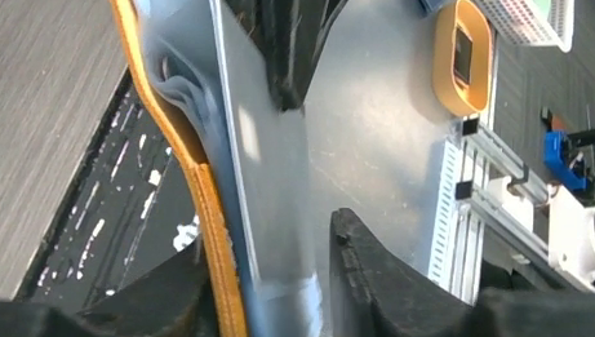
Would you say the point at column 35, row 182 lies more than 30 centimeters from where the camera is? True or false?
true

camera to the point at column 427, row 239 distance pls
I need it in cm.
76.4 centimeters

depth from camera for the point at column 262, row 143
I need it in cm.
11.0 centimeters

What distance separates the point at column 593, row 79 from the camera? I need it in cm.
424.7 centimeters

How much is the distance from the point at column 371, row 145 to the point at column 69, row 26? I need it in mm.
393 millimeters

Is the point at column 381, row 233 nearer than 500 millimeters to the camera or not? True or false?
false

